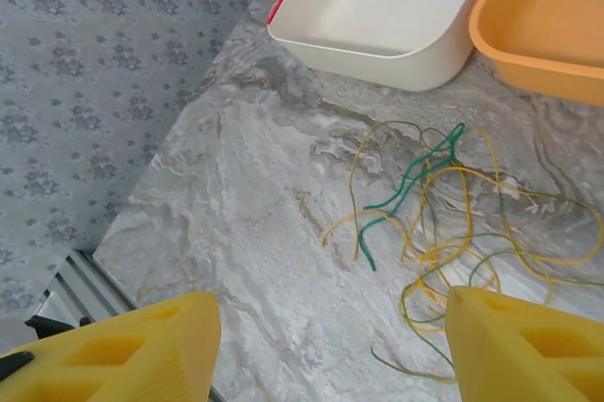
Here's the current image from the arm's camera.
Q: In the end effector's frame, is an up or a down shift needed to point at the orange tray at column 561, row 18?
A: up
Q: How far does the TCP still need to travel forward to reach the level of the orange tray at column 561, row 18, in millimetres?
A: ~330 millimetres
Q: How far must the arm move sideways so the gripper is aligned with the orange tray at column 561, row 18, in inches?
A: 8.8 inches to the right
